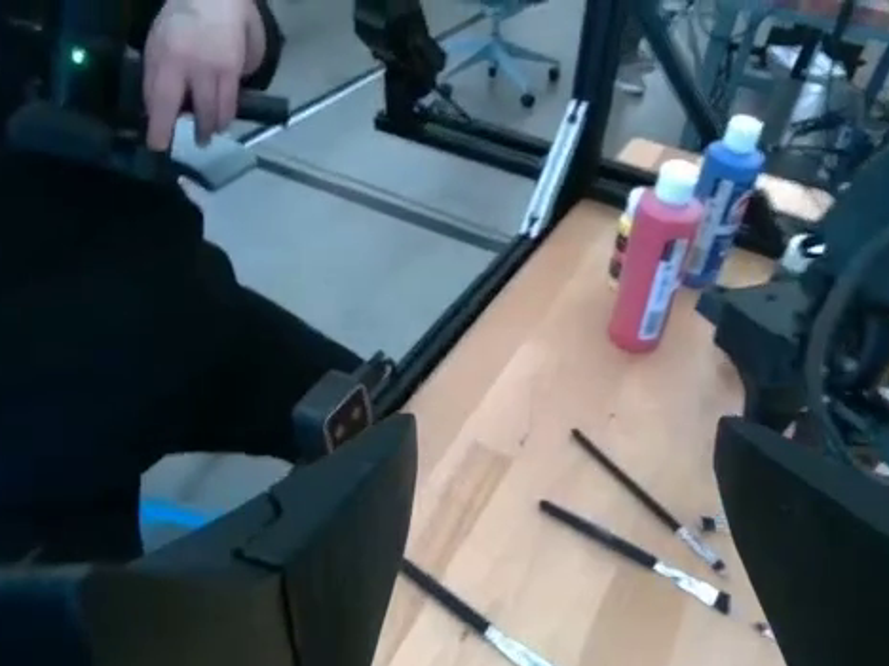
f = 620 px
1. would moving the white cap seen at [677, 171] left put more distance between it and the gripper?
no
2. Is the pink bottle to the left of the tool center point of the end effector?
no
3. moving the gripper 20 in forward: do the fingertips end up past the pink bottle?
yes
